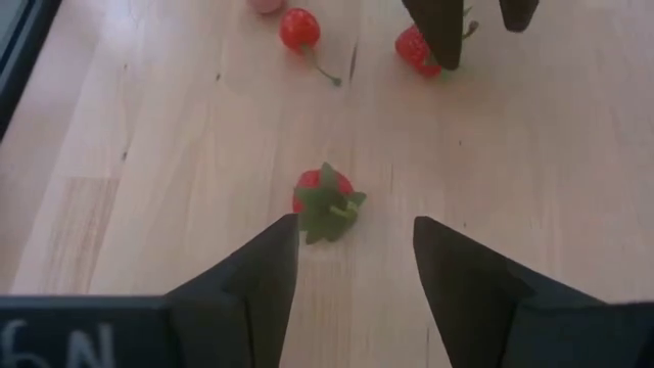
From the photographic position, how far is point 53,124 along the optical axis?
0.22m

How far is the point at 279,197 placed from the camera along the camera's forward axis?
185 mm

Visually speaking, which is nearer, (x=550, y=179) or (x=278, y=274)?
(x=278, y=274)

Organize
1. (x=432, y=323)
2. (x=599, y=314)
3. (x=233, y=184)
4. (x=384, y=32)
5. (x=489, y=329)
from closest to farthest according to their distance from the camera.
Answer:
(x=599, y=314), (x=489, y=329), (x=432, y=323), (x=233, y=184), (x=384, y=32)

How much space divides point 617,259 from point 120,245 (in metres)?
0.26

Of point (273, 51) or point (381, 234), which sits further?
point (273, 51)

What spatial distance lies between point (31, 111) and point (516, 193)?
12.22 inches

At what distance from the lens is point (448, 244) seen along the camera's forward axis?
0.09 metres

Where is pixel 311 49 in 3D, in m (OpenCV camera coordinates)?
(-0.010, -0.087, 0.216)

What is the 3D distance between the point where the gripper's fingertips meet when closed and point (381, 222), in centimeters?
6.9

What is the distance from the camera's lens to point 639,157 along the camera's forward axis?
6.88 inches

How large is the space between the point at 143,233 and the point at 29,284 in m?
0.07

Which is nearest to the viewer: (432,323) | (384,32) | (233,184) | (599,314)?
(599,314)

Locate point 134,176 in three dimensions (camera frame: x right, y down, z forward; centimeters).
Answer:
(-11.6, -0.4, 19.9)

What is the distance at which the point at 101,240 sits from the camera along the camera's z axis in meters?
0.19

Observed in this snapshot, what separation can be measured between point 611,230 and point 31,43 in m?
0.39

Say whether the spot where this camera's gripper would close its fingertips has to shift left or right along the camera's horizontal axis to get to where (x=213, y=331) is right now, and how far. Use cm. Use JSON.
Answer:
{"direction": "left", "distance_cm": 2.6}

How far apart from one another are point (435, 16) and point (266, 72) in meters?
0.11

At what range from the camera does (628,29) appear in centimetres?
20.2

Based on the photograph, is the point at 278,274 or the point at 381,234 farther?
the point at 381,234

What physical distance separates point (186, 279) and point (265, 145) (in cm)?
8.5

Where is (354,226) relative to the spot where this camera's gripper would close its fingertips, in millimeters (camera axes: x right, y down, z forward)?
(4, 4, 66)

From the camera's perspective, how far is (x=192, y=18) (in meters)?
0.24

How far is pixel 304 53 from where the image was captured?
0.708 ft

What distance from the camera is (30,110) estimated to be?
224 mm

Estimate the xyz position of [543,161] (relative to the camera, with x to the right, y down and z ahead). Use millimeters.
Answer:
(117, -12, 179)

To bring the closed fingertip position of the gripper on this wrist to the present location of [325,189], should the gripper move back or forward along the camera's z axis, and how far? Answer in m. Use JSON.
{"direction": "forward", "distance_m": 0.044}
